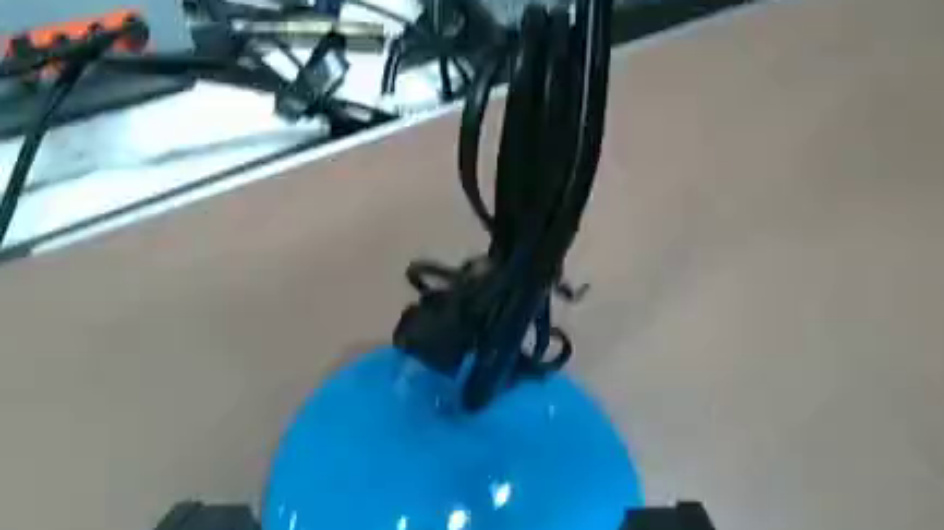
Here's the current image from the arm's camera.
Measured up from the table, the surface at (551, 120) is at six inches.
